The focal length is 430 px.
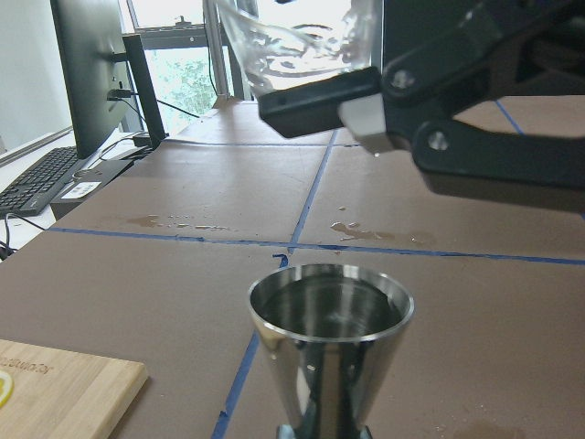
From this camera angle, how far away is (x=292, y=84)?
13.0 cm

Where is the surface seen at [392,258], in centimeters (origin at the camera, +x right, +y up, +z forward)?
(12.7, -4.6, 54.2)

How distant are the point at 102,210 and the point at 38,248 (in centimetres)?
12.3

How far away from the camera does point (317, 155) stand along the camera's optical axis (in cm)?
87.7

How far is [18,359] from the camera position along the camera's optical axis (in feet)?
1.329

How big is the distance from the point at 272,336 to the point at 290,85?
0.075 metres

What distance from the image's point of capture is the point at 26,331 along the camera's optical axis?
467mm

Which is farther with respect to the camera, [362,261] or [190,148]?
[190,148]

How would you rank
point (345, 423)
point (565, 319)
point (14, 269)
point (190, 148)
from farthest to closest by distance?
1. point (190, 148)
2. point (14, 269)
3. point (565, 319)
4. point (345, 423)

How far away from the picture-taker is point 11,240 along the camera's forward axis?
33.57 inches

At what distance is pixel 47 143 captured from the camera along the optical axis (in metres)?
1.414

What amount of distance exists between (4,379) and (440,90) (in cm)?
44.1

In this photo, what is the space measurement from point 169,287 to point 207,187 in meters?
0.289

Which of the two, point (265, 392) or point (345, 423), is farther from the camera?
point (265, 392)

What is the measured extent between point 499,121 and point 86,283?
36.29 inches

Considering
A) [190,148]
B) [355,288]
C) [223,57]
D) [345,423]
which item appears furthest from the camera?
[223,57]

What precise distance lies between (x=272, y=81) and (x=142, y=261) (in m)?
0.495

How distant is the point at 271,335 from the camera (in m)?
0.118

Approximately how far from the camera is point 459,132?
0.105m

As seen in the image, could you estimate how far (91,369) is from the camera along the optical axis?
0.389 meters

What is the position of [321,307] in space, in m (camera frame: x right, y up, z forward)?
(0.010, -0.031, 0.154)

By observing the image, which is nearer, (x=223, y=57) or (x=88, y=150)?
(x=88, y=150)

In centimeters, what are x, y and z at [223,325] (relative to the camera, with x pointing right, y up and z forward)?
(-7.4, -11.1, 45.5)
